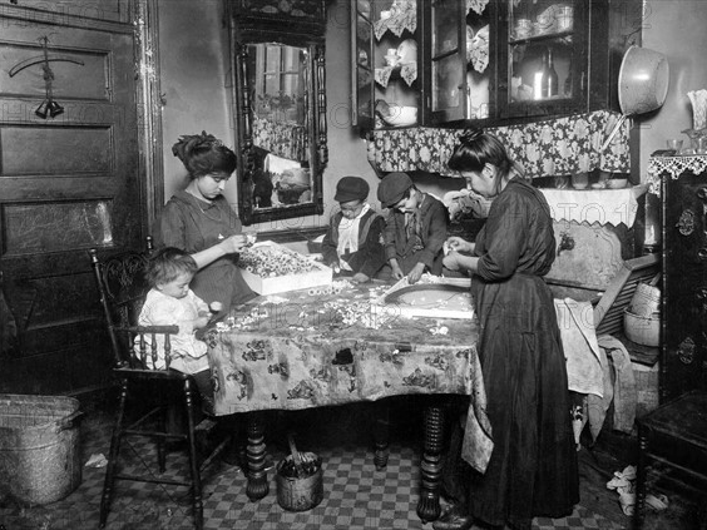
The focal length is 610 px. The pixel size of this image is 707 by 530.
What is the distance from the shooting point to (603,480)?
377cm

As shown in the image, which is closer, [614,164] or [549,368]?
[549,368]

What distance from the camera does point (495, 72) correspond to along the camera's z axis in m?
4.76

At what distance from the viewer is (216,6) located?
5056 millimetres

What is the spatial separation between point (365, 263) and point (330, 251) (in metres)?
0.38

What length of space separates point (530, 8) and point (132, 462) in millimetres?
4383

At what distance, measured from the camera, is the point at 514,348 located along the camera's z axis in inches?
123

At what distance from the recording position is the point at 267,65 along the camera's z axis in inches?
208

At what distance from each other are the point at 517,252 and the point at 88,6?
362 cm

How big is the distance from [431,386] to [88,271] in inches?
121

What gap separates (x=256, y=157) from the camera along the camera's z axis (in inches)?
210

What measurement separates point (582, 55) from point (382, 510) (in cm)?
325

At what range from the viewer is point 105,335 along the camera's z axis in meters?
4.87

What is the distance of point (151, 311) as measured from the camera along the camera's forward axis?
3379 mm

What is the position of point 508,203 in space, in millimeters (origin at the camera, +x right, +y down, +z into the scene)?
(782, -310, 3072)

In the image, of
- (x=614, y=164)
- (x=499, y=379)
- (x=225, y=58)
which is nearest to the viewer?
(x=499, y=379)

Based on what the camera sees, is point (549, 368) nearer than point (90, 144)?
Yes

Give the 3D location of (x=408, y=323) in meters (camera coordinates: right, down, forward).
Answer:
(0.28, 0.31, 3.17)

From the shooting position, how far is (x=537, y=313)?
3.14m

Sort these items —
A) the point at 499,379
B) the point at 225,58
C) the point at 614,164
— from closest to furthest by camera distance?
the point at 499,379 → the point at 614,164 → the point at 225,58

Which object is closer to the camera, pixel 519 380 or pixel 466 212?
pixel 519 380

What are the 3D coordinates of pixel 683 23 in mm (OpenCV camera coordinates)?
(2258, -1654, 4161)

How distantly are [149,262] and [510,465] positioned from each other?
2240 millimetres
